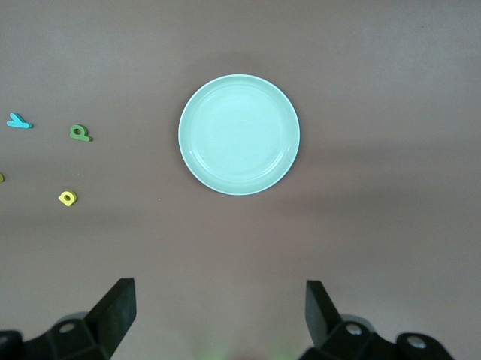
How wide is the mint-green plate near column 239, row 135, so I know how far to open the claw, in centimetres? roughly 19.8 centimetres
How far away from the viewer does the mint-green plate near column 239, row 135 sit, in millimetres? Around 494 millimetres.
